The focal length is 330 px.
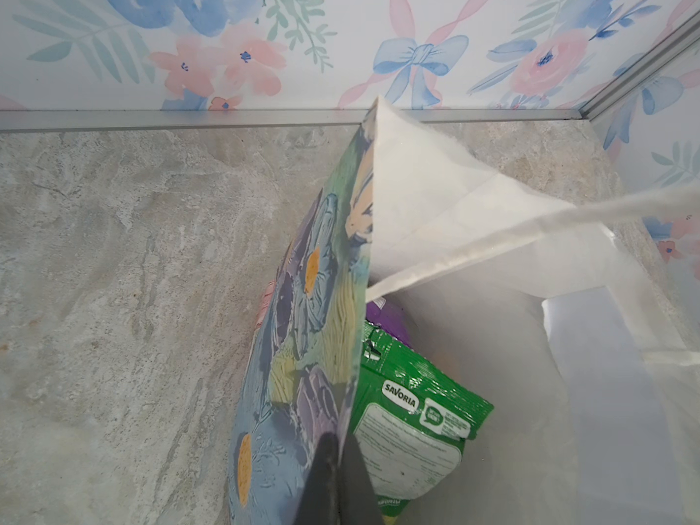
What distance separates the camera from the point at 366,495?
0.229ft

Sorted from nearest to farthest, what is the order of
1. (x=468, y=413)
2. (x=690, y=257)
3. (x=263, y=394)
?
(x=263, y=394)
(x=468, y=413)
(x=690, y=257)

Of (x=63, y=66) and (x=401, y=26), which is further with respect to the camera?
(x=401, y=26)

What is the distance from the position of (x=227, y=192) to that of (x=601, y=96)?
0.792 metres

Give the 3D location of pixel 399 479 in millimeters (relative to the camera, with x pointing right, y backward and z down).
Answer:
(29, -197, 120)

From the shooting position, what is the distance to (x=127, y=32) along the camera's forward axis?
310 mm

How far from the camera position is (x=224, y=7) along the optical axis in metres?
0.320

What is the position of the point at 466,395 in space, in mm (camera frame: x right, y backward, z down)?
(69, -197, 73)

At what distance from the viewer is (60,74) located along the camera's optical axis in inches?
12.70

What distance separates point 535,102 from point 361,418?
0.702 m

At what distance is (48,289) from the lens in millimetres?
286

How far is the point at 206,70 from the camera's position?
371 millimetres

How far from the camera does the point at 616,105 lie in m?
0.705

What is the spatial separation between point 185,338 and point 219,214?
0.419 ft

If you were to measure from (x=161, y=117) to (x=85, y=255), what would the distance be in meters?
0.176

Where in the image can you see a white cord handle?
(542, 224)

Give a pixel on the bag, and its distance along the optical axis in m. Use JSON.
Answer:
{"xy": [302, 341], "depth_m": 0.127}

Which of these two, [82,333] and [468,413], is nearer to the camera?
[468,413]

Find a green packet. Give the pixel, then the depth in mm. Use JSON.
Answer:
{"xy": [414, 418], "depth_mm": 188}

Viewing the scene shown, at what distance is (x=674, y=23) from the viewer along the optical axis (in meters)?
0.579
